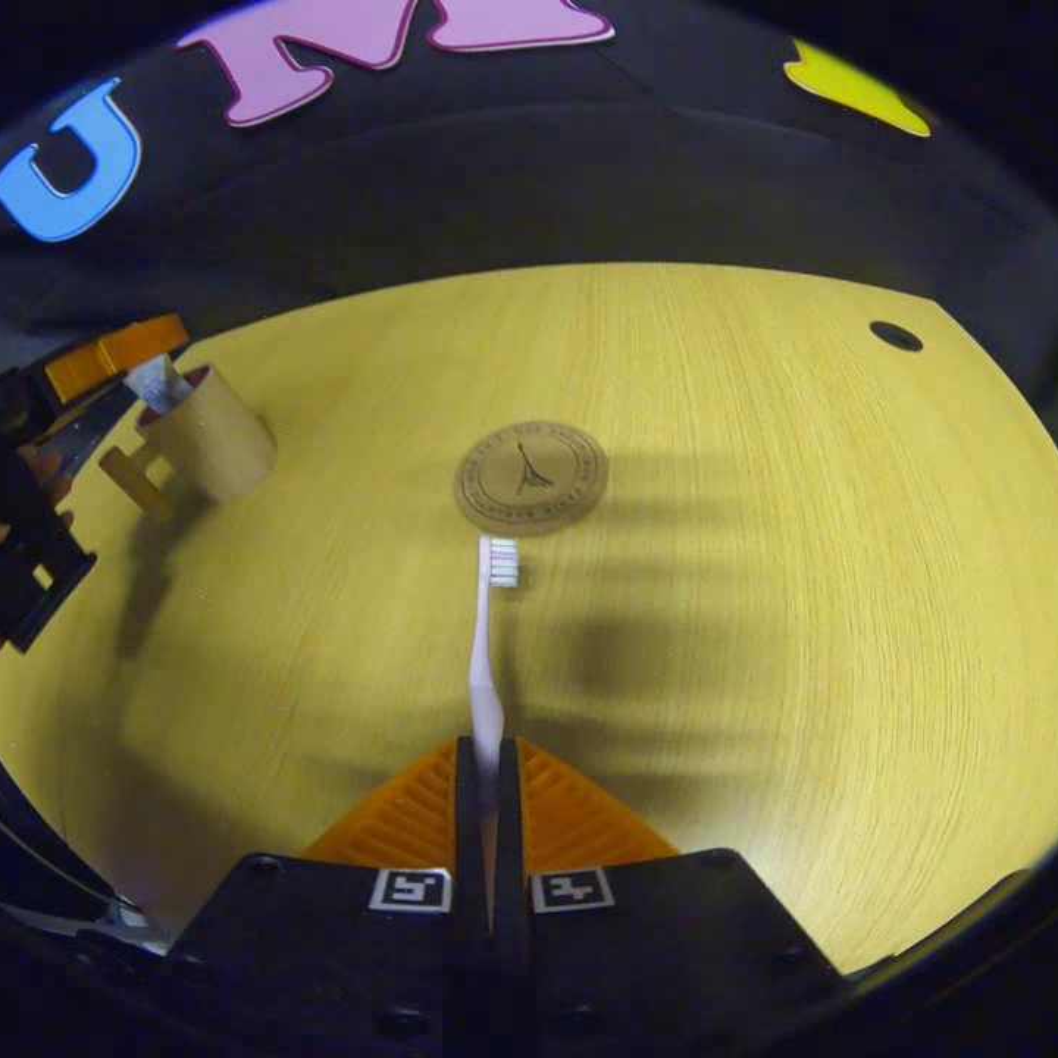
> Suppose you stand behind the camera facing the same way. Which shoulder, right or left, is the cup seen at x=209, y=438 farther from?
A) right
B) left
A)
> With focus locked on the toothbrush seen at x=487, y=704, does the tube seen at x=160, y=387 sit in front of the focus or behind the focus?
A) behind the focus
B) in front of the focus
A)
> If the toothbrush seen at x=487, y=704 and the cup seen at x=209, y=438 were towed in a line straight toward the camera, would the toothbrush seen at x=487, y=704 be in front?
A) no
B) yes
B)
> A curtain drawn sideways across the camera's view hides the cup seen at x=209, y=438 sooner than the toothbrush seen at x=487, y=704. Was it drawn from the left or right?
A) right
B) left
B)
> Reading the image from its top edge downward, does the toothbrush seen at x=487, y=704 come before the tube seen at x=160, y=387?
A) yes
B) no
B)
